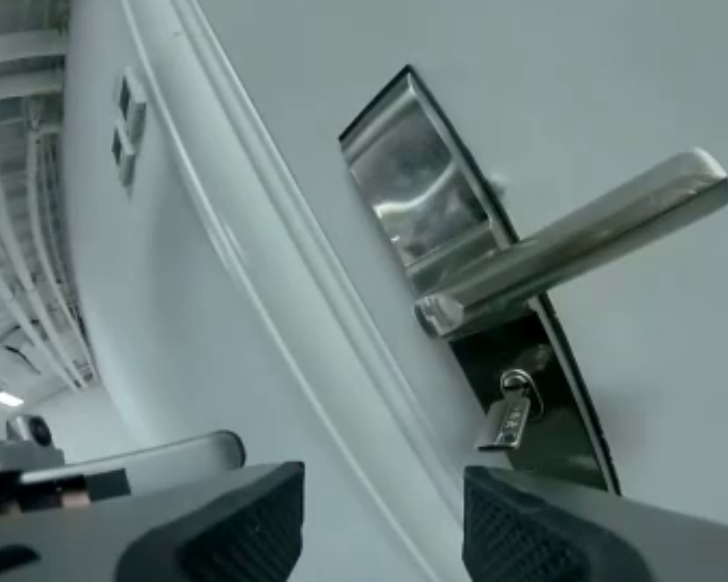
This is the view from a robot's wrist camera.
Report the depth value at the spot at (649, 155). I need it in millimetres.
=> 109 mm
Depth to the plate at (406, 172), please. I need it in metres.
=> 0.181 m
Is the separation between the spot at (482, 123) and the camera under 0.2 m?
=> Yes
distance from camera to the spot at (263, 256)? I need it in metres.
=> 0.282 m
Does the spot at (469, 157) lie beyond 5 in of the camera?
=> Yes
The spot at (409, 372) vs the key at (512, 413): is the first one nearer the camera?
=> No
